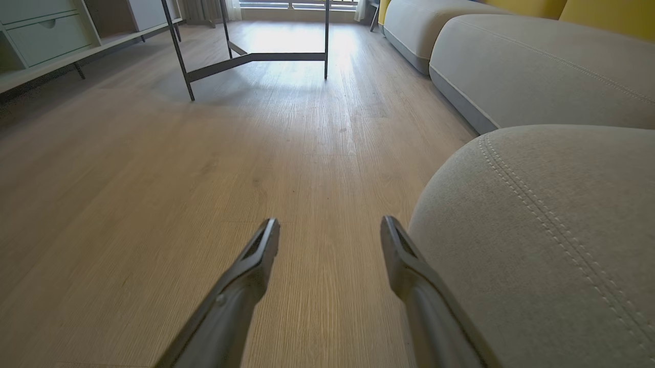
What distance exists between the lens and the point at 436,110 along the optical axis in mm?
1070

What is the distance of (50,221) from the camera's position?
581 mm

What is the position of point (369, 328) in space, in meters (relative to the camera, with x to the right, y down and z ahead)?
(0.070, 0.245, 0.416)

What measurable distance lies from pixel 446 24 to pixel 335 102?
603 millimetres

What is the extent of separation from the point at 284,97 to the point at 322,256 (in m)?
0.847

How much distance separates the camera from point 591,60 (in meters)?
0.511

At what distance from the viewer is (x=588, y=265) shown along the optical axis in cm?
14.5

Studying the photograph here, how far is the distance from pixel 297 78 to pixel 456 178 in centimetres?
124.6

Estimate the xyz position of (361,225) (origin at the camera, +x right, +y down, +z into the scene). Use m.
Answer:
(0.079, 0.102, 0.586)

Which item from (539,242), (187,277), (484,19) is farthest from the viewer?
(484,19)

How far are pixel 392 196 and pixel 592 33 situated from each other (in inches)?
29.39

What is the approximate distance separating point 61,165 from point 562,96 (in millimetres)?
1380

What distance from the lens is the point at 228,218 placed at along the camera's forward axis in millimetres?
599

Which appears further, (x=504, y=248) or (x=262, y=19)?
(x=262, y=19)

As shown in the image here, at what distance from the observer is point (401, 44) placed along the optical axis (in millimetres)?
1597

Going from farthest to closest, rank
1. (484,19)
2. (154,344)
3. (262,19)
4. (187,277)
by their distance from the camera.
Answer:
(262,19) → (484,19) → (187,277) → (154,344)

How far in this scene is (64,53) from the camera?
41.68 inches

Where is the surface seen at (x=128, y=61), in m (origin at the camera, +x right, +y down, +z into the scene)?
(-1.277, -0.777, 1.580)

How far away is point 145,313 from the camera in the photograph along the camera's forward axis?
42.8 centimetres

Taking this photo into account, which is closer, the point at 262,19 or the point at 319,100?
the point at 319,100

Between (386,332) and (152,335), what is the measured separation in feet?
1.258

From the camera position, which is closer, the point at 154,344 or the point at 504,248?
the point at 504,248

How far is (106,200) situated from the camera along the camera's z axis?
641 mm
